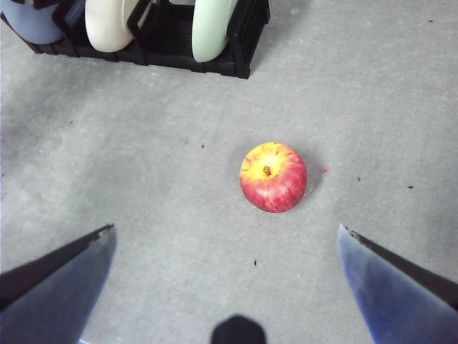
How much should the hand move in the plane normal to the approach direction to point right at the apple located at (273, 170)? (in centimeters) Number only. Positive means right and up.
4.0, -4.6
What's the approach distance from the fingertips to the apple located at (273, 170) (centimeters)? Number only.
19.1
